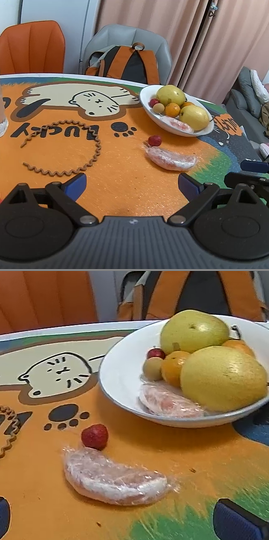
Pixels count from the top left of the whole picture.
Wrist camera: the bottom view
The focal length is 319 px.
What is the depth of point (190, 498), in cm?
24.3
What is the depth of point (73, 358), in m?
0.470
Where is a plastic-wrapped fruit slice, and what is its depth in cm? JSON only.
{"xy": [116, 479], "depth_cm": 24.9}
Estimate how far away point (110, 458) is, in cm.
27.2
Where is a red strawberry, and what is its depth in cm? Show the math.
Location: (95, 437)
Opposite edges: (80, 437), (108, 437)
Span in the image = 108 - 80 = 28 px
Real span ~ 2.6 cm
Distance = focal length * real span / span in the image = 319 * 2.6 / 28 = 29.6 cm
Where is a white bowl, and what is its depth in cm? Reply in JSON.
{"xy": [122, 372], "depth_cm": 35.8}
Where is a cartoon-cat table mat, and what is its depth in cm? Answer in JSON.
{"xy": [59, 526], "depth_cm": 25.3}
